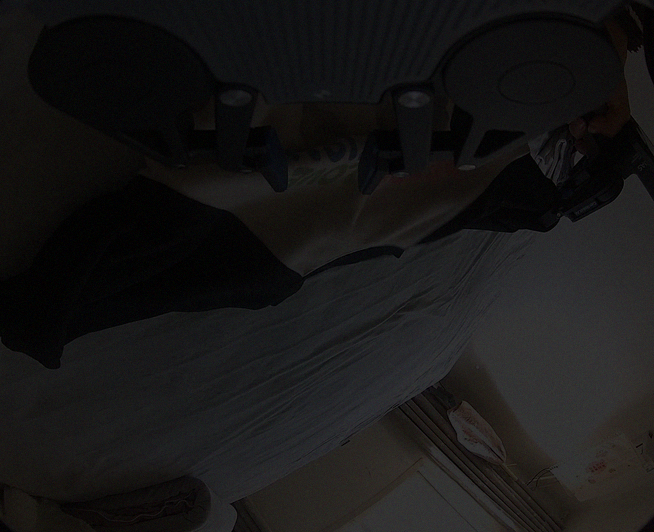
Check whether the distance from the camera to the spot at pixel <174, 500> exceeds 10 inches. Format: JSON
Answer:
{"value": true}
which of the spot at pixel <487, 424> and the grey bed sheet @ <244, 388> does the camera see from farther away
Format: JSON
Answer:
{"value": "spot at pixel <487, 424>"}
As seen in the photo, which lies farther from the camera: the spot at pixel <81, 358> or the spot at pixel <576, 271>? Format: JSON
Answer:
{"value": "spot at pixel <576, 271>"}
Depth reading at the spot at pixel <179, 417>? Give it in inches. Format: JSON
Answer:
{"value_in": 13.1}
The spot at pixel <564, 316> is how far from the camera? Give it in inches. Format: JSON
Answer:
{"value_in": 57.7}
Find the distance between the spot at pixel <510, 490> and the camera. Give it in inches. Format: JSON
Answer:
{"value_in": 65.4}
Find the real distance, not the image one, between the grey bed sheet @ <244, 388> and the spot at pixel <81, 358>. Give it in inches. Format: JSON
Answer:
{"value_in": 9.2}
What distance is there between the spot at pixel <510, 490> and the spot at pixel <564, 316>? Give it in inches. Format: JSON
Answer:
{"value_in": 64.1}
